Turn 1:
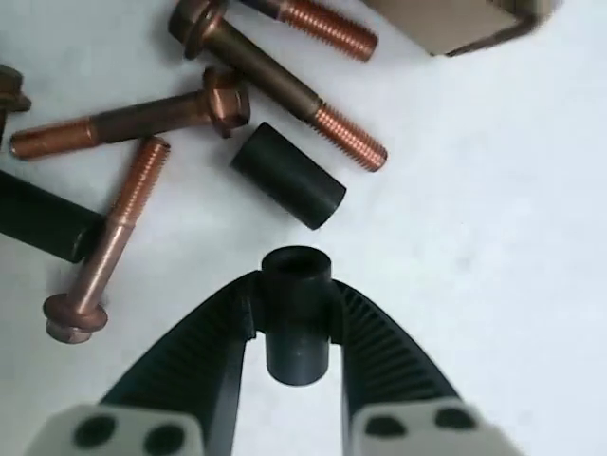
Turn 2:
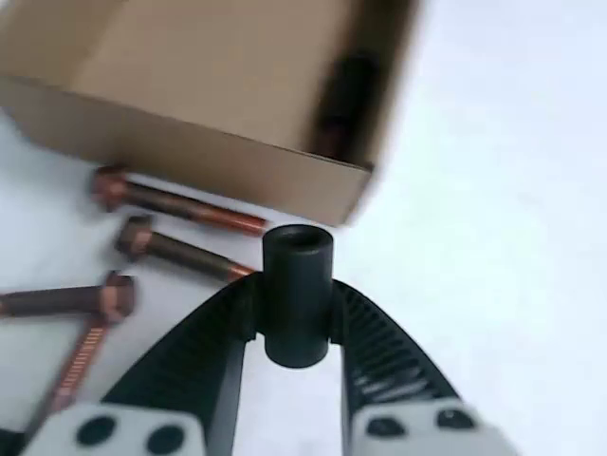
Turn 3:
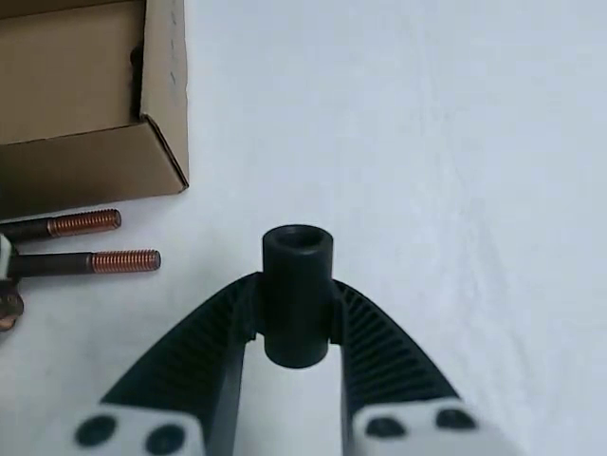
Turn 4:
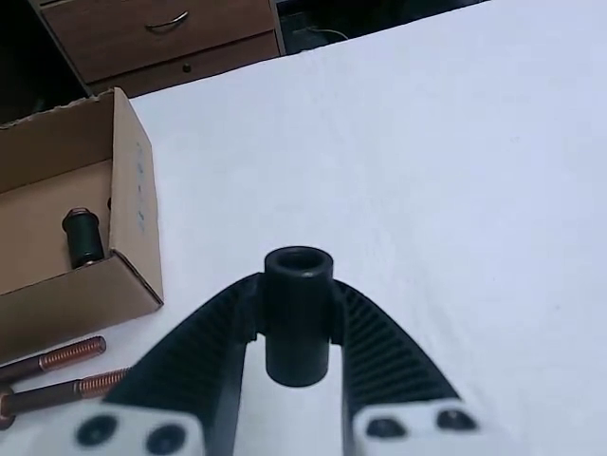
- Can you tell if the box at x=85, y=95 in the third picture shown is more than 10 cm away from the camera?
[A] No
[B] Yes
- B
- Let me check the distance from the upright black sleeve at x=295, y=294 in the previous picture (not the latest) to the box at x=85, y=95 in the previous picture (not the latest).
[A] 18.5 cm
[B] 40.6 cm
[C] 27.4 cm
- A
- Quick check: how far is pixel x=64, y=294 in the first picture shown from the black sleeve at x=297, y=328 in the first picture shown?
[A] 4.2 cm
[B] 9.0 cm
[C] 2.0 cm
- B
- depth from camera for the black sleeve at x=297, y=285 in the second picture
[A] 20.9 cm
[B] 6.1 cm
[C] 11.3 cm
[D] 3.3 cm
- C
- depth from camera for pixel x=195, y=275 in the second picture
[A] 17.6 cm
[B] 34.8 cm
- A
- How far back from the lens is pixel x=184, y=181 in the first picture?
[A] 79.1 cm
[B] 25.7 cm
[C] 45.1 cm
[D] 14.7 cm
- D
